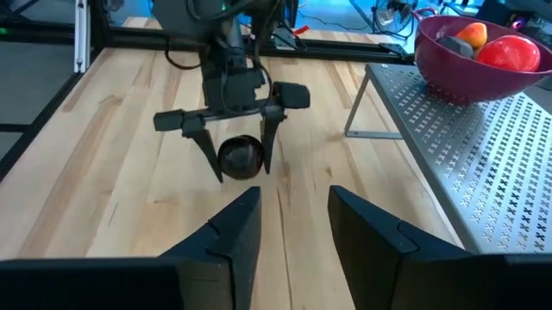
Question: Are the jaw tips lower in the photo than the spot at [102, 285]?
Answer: No.

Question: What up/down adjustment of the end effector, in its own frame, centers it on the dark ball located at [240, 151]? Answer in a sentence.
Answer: The gripper's vertical error to the dark ball located at [240, 151], expressed in its own frame, is 0.057 m down.

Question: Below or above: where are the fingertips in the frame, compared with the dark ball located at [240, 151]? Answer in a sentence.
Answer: In the frame, the fingertips are below the dark ball located at [240, 151].

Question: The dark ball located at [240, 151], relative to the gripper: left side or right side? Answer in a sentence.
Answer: The side of the gripper that the dark ball located at [240, 151] is on is the left.

